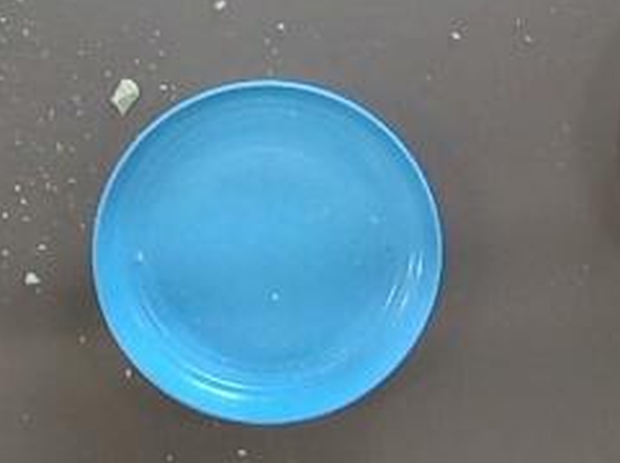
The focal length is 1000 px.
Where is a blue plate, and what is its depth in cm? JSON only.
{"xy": [266, 250], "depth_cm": 58.5}
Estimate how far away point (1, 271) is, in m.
0.589
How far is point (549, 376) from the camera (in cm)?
60.2
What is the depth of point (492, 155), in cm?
58.7
